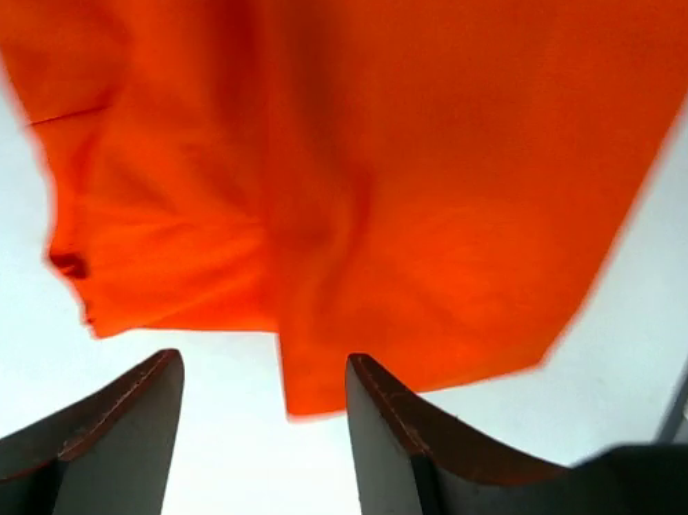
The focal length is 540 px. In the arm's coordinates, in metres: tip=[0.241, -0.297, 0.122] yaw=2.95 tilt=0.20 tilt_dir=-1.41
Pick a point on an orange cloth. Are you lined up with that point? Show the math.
Orange cloth: at (386, 160)
Spot straight below the gripper: (286, 205)
Gap right in the image ≈ 0.039 m
Gap up in the image ≈ 0.015 m
Image right, in the arm's axes = (cos(yaw), sin(yaw)) = (cos(2.95), sin(2.95)) = (-0.982, 0.190)
Image up, in the arm's axes = (-sin(yaw), cos(yaw)) = (-0.190, -0.982)
Move = gap right * image right + gap up * image up = 0.039 * (-0.982, 0.190) + 0.015 * (-0.190, -0.982) = (-0.041, -0.007) m
Target = tip + move = (0.241, -0.297) + (-0.041, -0.007) = (0.200, -0.304) m
Length of the move = sqrt((-0.041)^2 + (-0.007)^2) = 0.042 m
Lined up (within 0.02 m)? 0.042 >= 0.02, so no
